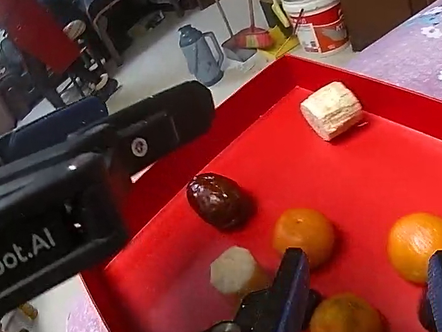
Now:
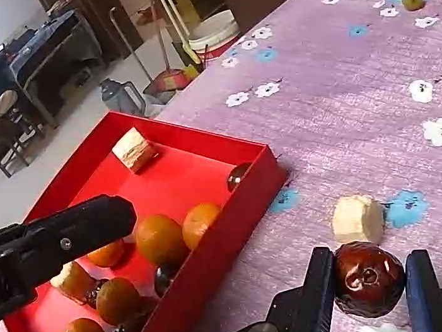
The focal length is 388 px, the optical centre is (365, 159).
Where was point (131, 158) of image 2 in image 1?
[335, 122]
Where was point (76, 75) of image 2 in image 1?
[148, 17]
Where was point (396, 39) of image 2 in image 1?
out of view
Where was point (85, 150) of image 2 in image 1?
[245, 96]
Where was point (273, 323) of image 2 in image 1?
on the gripper
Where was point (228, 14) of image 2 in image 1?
out of view
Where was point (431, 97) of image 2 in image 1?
out of view
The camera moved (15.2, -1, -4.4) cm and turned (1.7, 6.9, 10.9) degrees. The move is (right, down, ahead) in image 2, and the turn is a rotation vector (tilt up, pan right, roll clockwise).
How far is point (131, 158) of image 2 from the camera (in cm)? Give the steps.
Same point in image 1: (335, 122)
Lens distortion: too large to triangulate
Estimated depth ≈ 29.9 cm
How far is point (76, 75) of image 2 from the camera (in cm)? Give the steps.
Same point in image 1: (148, 17)
Lens distortion: too large to triangulate
Estimated depth ≈ 312.3 cm
